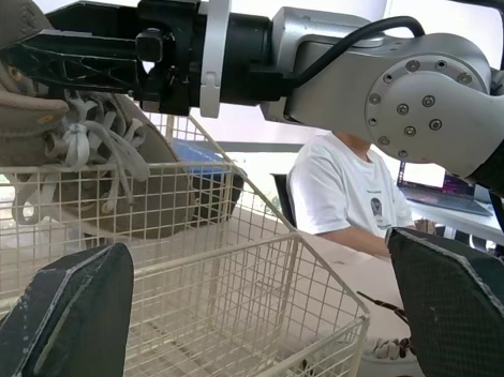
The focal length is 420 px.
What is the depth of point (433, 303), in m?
0.08
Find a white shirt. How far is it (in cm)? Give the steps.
Pixel: (345, 187)
Edge pixels: (287, 183), (396, 186)
Size in pixels = √((396 − 287)² + (186 − 183)²) = 109 px
Actual size ≈ 26.9 cm
Distance from the camera = focal length × actual size ÷ size in pixels = 420 × 26.9 ÷ 109 = 103.7 cm
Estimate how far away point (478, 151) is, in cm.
19.9
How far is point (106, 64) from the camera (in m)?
0.19
